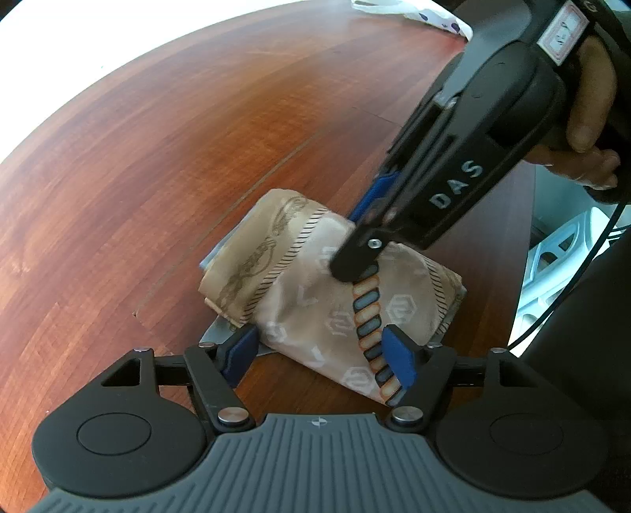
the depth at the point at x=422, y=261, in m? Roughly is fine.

0.18

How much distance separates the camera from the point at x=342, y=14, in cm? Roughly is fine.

57

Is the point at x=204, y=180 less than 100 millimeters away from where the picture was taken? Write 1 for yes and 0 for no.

0

